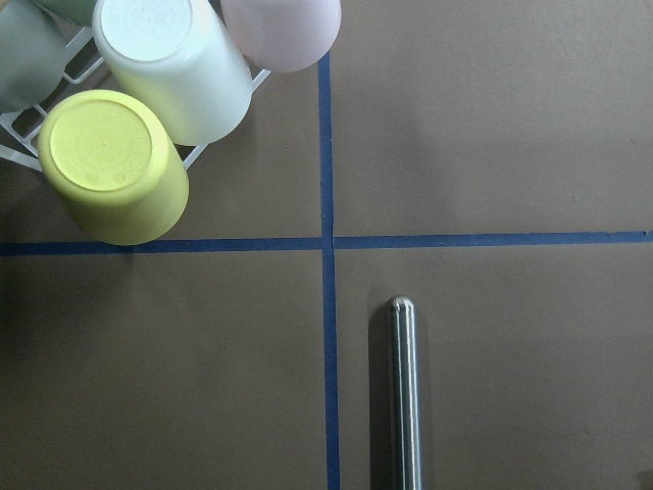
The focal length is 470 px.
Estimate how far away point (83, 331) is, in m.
0.37
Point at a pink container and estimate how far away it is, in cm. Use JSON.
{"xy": [282, 35], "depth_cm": 27.2}
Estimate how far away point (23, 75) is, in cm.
28.6
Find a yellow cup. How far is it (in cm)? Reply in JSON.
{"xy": [109, 158], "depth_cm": 22.1}
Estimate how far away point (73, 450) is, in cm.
36.1
